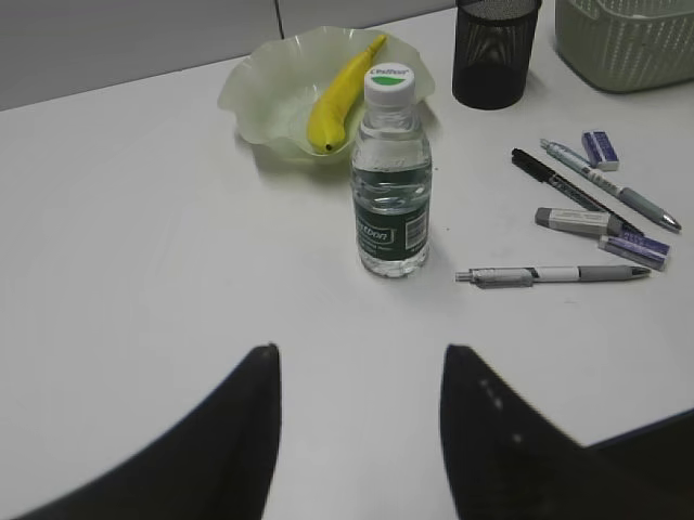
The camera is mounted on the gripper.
Q1. What depth would a depth sensor at the camera report for the plate, in m? Leave out the unit. It may not be in the frame, in which case answer 'N/A'.
A1. 0.572

Q2. Is there a bottle in view? (yes/no)
A2. yes

Q3. Which of pixel [216, 218] and pixel [328, 18] is at the front, depth-wise?
A3. pixel [216, 218]

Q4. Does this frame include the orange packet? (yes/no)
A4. no

